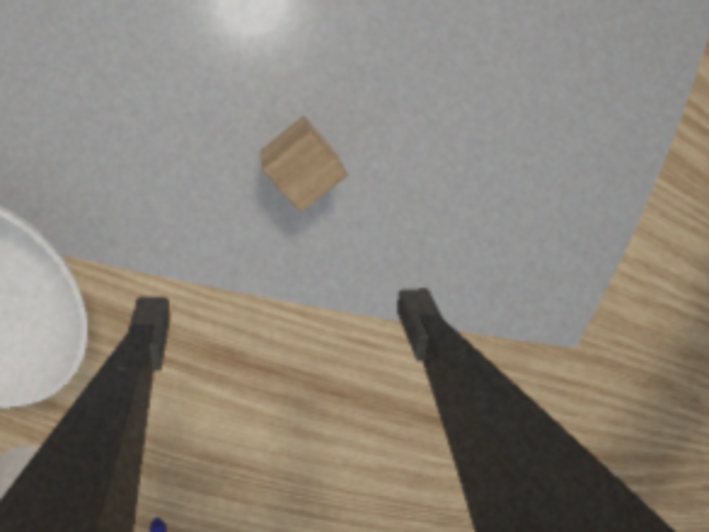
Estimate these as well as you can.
The surface at (231, 337) further away than the cube at (301, 163)? (Y/N)
Y
whether the surface at (59, 276) is farther from the viewer than the surface at (281, 463)
(Y/N)
N
When you look at this photo, can you tell me which of the two, the surface at (439, 129) or the surface at (3, 448), is positioned farther away from the camera that took it?
surface at (3, 448)
depth check: the surface at (610, 223) beyond the surface at (218, 201)? (Y/N)
Y
For the log: distance between the surface at (610, 223) and the cube at (301, 163)? In centimetres, please. Number only.
19.2
